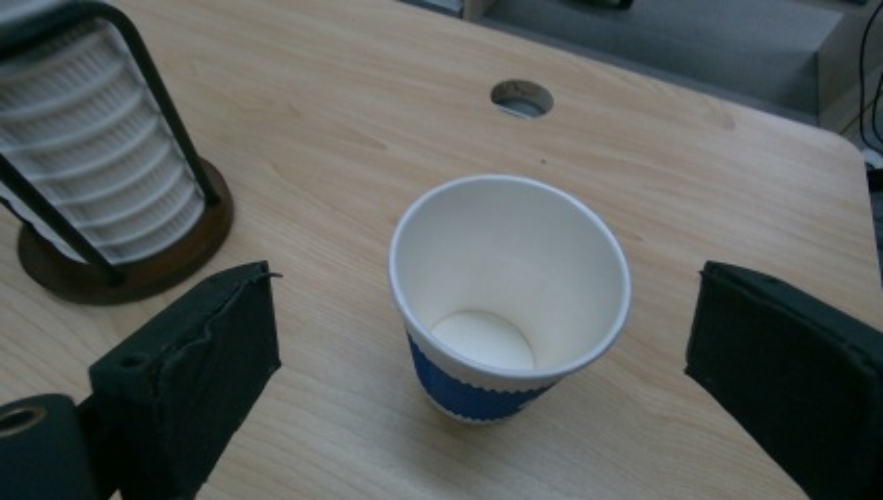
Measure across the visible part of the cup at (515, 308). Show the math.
Physical size ≈ 7.7 cm
Endpoints: (435, 187), (562, 378)
Apparent size = √((562 - 435)² + (378 - 187)²) = 229 px
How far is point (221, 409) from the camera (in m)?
0.070
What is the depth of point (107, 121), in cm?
18.3
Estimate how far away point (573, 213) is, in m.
0.168
